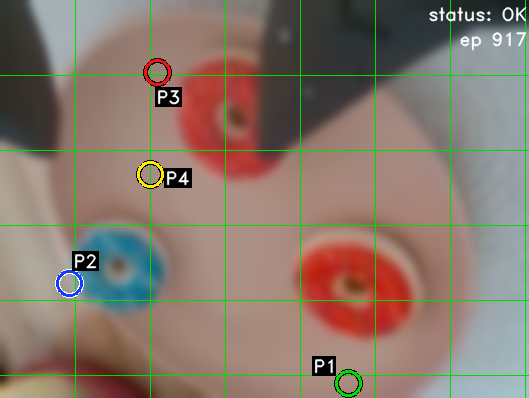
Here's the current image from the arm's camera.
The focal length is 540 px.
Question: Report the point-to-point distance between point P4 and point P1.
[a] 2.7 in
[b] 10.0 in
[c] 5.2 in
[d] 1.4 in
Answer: c

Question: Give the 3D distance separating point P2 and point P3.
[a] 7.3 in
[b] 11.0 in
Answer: a

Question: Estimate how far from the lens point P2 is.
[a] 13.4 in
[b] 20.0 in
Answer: a

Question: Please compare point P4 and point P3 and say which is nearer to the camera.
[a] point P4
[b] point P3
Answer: b

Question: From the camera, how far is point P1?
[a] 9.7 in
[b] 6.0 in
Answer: a

